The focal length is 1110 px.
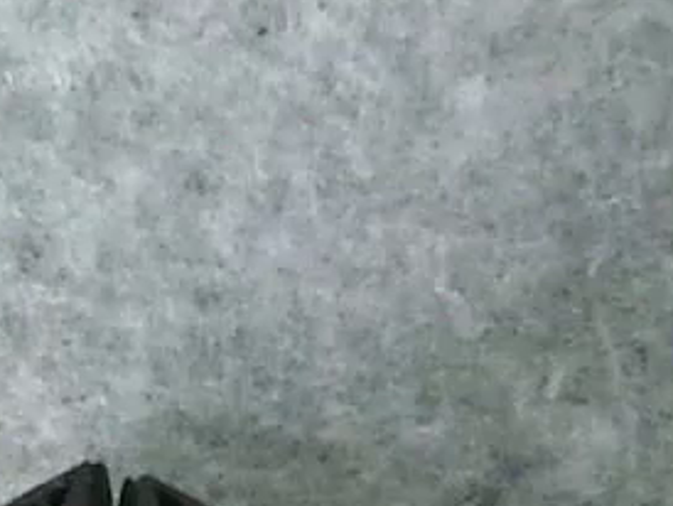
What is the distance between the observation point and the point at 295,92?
0.480 ft

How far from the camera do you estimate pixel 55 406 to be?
0.134 meters

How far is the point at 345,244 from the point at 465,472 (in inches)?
1.28

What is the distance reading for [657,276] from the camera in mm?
153

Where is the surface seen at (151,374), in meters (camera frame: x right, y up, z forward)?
(-0.023, -0.015, 0.137)

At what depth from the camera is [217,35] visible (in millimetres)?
145

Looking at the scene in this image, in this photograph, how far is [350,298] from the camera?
5.65 inches

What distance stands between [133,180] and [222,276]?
17 mm

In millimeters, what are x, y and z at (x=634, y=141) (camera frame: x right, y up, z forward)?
(38, 14, 155)

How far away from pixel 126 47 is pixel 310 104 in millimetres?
25

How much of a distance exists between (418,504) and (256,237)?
39 millimetres

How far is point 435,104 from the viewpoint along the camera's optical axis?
15.0cm

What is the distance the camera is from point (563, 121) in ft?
0.504

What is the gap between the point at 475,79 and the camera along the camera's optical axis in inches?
5.98

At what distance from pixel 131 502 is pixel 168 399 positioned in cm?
2.0

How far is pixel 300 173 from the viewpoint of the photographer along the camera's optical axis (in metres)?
0.145

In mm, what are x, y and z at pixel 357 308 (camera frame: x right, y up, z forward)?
(3, -7, 144)

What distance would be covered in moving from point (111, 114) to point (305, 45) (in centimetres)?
2.7

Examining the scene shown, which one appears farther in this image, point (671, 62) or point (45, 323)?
point (671, 62)
